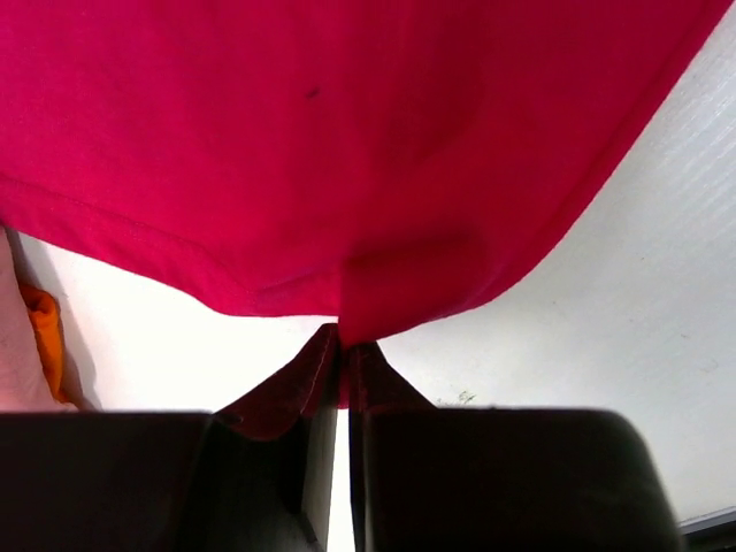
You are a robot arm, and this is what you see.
Between the red cloth @ x=346, y=161 and pixel x=407, y=534, the nearer to the camera turns out to be pixel x=407, y=534.
The actual distance between pixel x=634, y=330 and the red cloth @ x=346, y=161 is close to 10.8 cm.
Between pixel x=131, y=369 and pixel x=634, y=330, the one lying at greater depth is pixel x=131, y=369.
The extra depth of pixel x=558, y=331 over pixel x=530, y=92 is 4.9 cm.
